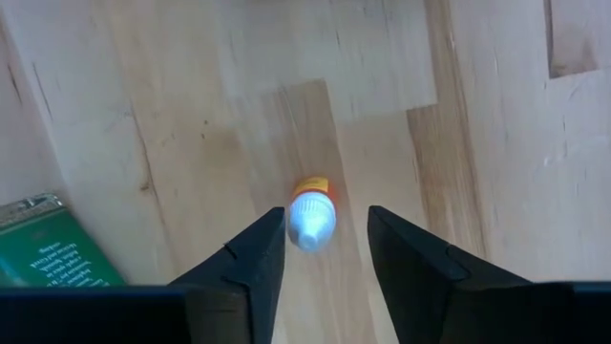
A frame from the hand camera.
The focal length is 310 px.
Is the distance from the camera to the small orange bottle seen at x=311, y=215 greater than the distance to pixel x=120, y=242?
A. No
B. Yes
A
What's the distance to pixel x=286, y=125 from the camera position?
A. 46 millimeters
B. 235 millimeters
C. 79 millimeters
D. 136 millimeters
D
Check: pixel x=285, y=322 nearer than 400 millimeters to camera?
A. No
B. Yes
B
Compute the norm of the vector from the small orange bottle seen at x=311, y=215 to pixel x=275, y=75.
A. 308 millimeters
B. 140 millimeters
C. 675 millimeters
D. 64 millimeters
D
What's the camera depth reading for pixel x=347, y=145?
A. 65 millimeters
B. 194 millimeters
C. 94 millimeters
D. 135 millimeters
D
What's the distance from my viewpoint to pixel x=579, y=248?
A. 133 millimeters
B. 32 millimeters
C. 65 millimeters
A
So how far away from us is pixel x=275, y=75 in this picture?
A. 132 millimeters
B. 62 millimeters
A
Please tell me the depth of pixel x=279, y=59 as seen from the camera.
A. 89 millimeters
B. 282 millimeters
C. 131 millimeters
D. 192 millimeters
C
